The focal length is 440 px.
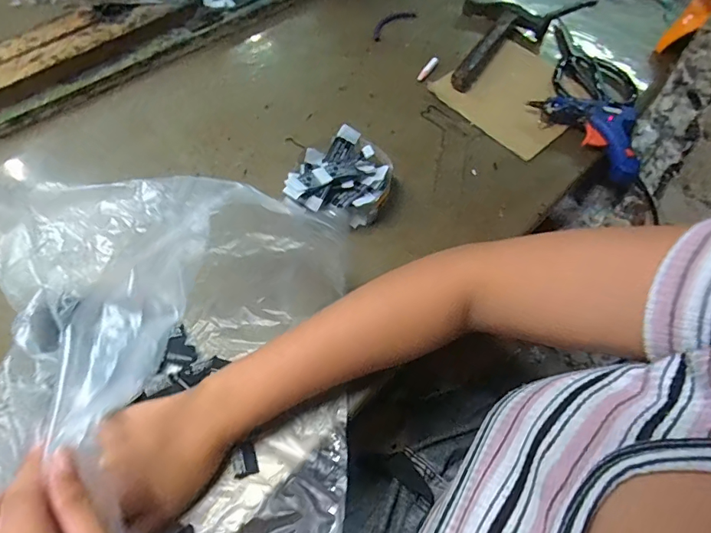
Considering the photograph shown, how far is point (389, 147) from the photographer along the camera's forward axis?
0.513 metres

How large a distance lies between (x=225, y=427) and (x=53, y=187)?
221 millimetres

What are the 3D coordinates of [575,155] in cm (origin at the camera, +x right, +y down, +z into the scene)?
(25.3, -12.7, 51.0)

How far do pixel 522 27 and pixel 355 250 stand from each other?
431 mm

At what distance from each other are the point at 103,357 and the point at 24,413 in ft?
0.277

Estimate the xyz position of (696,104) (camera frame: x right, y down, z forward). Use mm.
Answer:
(315, -150, 410)

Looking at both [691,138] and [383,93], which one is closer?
[691,138]

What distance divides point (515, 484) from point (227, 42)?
24.41 inches

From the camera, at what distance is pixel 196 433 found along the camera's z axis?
31.3cm

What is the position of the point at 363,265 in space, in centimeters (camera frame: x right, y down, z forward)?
(0.8, -0.1, 43.5)

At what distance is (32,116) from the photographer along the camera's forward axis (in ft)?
1.660

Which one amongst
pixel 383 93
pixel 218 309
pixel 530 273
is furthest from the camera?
pixel 383 93

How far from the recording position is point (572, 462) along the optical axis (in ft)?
0.669

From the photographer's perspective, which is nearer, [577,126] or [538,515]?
[538,515]

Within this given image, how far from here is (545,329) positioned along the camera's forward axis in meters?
0.273

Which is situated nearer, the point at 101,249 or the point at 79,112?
the point at 101,249

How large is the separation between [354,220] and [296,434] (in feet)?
0.700

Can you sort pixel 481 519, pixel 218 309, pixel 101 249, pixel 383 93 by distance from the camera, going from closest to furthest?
1. pixel 481 519
2. pixel 101 249
3. pixel 218 309
4. pixel 383 93

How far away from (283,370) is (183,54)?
47.0 cm

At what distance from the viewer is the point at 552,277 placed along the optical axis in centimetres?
27.9

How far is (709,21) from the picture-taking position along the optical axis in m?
0.369

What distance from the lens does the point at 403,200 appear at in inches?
19.01

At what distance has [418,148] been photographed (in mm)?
514
